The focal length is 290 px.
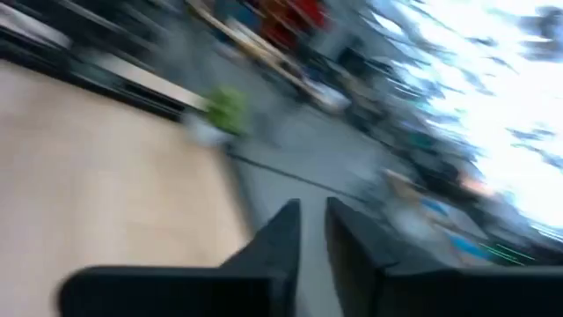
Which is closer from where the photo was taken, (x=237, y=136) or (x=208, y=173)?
(x=208, y=173)

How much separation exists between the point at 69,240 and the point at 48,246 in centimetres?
2.1

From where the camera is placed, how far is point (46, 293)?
30.2 centimetres

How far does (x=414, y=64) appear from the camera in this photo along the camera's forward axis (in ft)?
13.583

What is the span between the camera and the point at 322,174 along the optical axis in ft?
11.241

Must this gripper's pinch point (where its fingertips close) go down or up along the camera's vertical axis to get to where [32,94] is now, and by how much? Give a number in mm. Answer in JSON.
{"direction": "up", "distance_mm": 124}

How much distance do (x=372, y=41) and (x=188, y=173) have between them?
4.449 m

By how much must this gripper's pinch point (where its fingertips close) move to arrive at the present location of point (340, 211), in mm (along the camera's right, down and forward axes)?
(8, -2, -18)

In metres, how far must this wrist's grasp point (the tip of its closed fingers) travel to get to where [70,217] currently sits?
0.393

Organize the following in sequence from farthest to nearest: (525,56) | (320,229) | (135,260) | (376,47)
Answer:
1. (376,47)
2. (525,56)
3. (320,229)
4. (135,260)

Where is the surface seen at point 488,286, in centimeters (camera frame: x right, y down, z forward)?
(2.6, 1.6, 3.5)

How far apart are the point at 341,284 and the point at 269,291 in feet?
0.183

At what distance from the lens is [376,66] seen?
4348mm

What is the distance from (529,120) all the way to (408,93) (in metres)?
1.442

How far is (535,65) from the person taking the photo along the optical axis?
3.386m

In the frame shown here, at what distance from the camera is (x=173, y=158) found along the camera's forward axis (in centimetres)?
58.2

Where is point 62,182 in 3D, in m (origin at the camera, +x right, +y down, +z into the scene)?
(-0.307, 0.032, 0.395)

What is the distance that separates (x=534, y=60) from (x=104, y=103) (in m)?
4.554

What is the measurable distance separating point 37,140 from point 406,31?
4.704 m

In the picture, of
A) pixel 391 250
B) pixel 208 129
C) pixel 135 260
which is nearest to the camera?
pixel 391 250

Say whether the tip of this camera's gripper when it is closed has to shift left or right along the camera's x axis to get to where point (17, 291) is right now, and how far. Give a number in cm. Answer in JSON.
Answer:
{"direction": "left", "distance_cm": 28.0}

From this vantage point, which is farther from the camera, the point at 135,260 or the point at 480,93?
the point at 480,93

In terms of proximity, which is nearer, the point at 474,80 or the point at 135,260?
the point at 135,260

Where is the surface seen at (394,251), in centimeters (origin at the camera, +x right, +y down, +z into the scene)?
(2.6, 2.1, 6.5)

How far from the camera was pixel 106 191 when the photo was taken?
43.1 centimetres

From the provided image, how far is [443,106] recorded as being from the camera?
3.931 metres

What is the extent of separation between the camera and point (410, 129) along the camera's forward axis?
4.071 m
